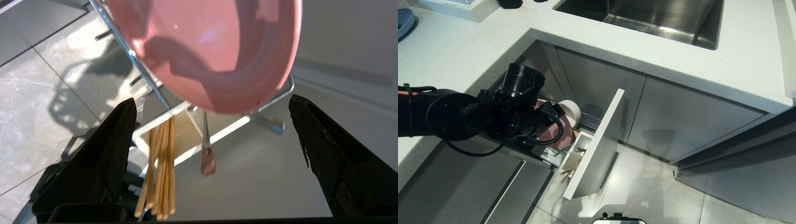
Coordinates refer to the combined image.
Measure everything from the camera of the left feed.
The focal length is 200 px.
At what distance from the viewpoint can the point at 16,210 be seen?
0.847 meters

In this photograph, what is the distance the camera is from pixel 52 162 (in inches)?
30.83
